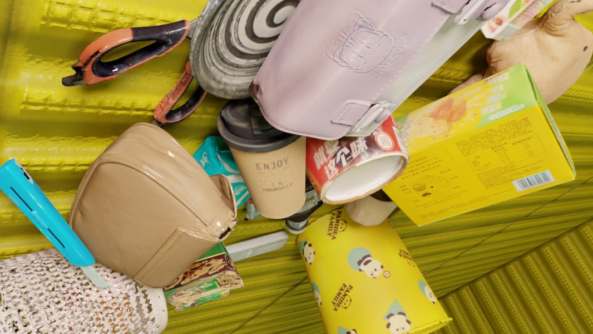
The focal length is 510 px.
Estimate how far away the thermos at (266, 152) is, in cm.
53.6
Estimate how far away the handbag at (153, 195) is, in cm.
54.1
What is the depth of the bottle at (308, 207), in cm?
79.7
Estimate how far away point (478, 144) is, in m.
0.613
